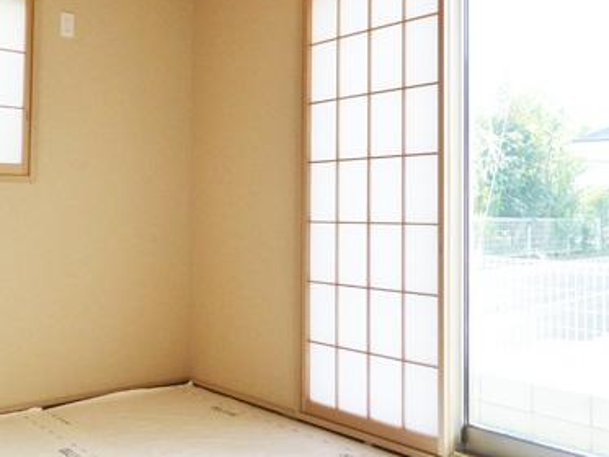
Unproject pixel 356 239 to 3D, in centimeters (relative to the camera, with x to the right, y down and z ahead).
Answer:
(27, 5, 375)

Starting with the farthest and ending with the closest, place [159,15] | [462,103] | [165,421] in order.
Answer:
[159,15]
[165,421]
[462,103]

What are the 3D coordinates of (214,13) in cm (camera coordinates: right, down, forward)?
(-58, -139, 462)

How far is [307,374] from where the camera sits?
401 centimetres

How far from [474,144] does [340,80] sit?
84 cm

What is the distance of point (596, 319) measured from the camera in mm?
3186

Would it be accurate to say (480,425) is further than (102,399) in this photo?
No

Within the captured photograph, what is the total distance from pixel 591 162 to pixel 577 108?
0.83 feet

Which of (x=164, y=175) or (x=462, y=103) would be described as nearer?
(x=462, y=103)

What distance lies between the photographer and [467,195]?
3328 mm

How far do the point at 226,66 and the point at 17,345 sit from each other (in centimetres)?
207

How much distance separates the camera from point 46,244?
13.8ft

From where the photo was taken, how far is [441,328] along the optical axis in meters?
3.30

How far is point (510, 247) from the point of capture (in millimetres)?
3426

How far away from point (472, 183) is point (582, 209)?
483 millimetres

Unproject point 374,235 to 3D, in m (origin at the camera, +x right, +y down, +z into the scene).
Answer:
(0.35, 0.04, 3.66)

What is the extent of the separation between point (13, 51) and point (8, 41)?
0.19 ft

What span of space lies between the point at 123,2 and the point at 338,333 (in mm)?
2456

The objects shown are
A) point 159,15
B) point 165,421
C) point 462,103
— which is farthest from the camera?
point 159,15

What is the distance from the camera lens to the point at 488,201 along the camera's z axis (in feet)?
11.3

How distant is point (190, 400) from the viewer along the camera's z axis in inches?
172

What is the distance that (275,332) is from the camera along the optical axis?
4220mm

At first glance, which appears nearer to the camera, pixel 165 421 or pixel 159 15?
pixel 165 421
